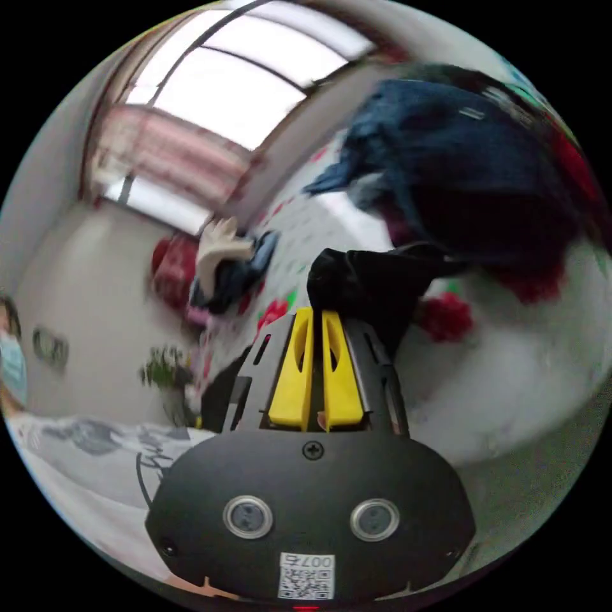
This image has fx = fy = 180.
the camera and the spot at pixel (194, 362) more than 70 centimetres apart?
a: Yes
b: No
a: Yes
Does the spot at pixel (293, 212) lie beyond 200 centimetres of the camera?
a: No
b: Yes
a: No
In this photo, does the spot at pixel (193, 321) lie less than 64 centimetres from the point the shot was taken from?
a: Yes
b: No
b: No
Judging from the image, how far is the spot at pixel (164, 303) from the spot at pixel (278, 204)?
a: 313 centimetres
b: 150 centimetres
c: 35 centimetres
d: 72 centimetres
b: 150 centimetres
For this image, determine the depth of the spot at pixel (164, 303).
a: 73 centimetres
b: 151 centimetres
b: 151 centimetres
